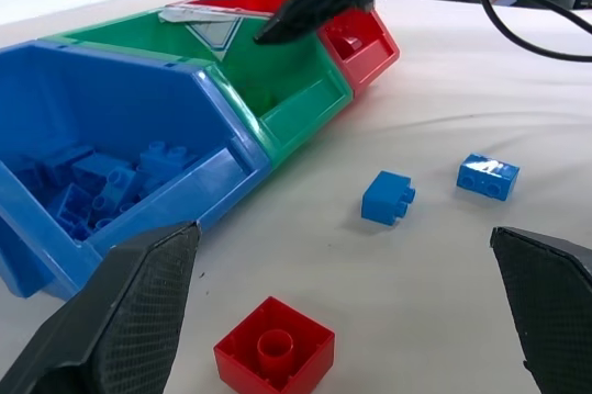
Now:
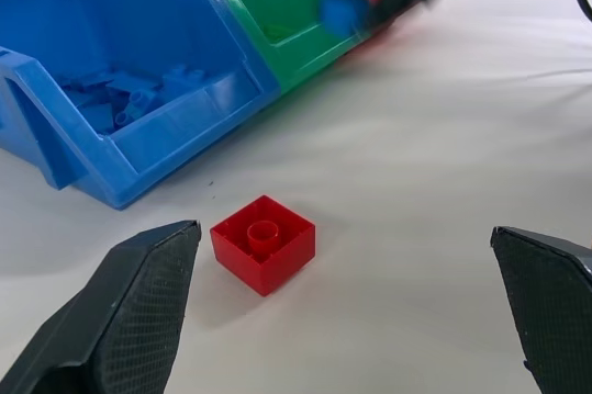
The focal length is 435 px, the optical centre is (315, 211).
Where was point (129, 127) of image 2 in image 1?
[109, 227]
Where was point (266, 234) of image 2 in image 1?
[280, 348]
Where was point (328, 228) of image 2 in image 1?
[342, 326]
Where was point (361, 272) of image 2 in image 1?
[388, 381]
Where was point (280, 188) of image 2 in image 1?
[281, 277]
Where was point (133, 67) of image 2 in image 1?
[105, 143]
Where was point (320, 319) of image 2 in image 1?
out of view
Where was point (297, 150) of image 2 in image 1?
[292, 230]
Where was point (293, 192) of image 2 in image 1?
[296, 282]
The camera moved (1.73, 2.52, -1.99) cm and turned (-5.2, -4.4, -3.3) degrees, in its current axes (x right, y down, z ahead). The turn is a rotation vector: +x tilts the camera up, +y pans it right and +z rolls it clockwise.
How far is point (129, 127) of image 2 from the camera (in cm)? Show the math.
Same point in image 1: (109, 227)
Lens distortion: small
Without the rotation = (109, 227) rotated by (5.2, 4.4, 3.3) degrees = (149, 177)
Shift in y = 177 − 127 = 50 px
Pixels from centre = 177 − 211 = -34 px
Depth = (focal length × move down − pixels from centre × move ahead) ÷ shift = (435 × 2.52 − (-34) × (-1.99)) ÷ 50 = (1096.2 − 67.66) ÷ 50 = 1028.54 ÷ 50 = 20.6 cm
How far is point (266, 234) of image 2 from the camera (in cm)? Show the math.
Same point in image 1: (280, 348)
Lens distortion: small
Without the rotation = (280, 348) rotated by (5.2, 4.4, 3.3) degrees = (307, 304)
Shift in y = 304 − 234 = 70 px
Pixels from centre = 304 − 211 = 93 px
Depth = (focal length × move down − pixels from centre × move ahead) ÷ shift = (435 × 2.52 − 93 × (-1.99)) ÷ 70 = (1096.2 − (-185.07)) ÷ 70 = 1281.27 ÷ 70 = 18.3 cm
